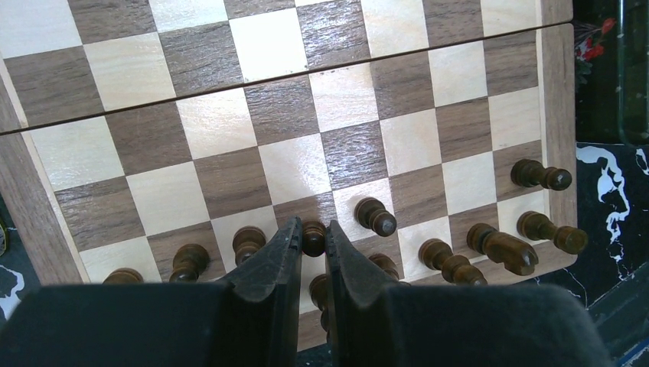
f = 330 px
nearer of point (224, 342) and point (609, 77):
point (224, 342)
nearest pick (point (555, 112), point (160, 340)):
point (160, 340)
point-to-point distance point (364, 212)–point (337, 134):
4.0 cm
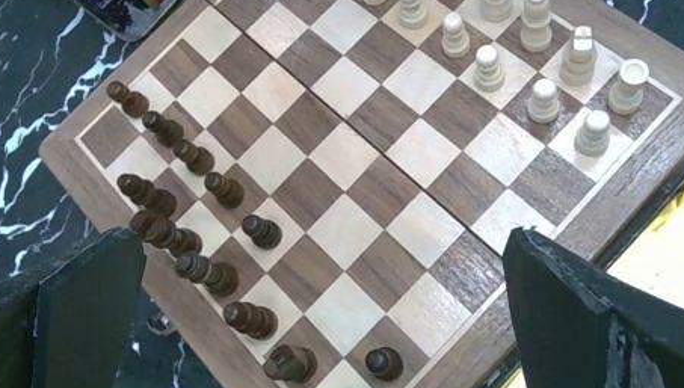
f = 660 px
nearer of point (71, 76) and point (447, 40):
point (447, 40)
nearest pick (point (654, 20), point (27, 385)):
point (27, 385)
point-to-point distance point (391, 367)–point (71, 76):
30.7 cm
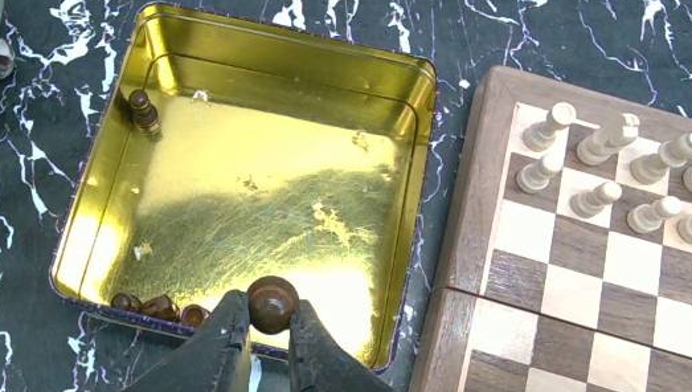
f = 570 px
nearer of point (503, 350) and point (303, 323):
point (303, 323)
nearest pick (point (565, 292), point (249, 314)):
point (249, 314)
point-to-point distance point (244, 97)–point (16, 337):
19.0 cm
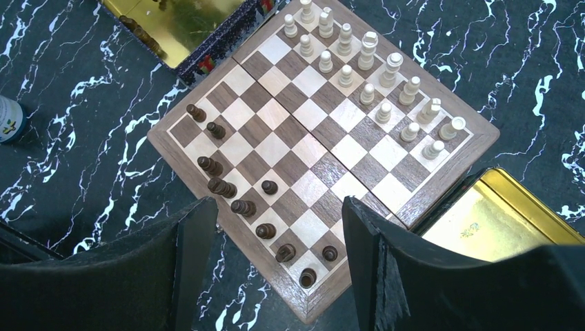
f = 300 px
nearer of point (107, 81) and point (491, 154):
point (491, 154)
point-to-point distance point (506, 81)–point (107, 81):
51.3 cm
